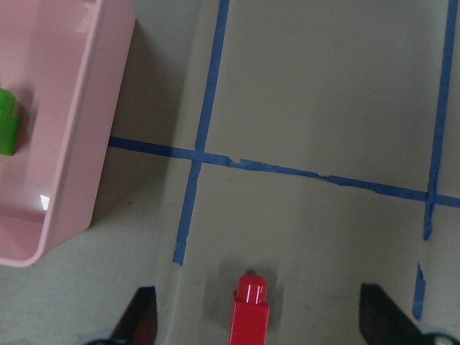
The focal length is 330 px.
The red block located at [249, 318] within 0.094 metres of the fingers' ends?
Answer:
no
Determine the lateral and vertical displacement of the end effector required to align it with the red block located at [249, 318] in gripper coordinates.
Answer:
right by 0.004 metres, down by 0.081 metres
